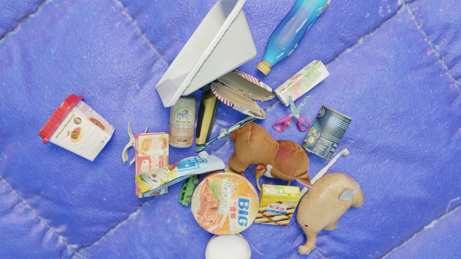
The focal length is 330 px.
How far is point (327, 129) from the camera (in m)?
0.743
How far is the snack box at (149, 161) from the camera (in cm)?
79.0
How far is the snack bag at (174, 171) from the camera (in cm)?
74.5
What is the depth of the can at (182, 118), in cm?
77.2
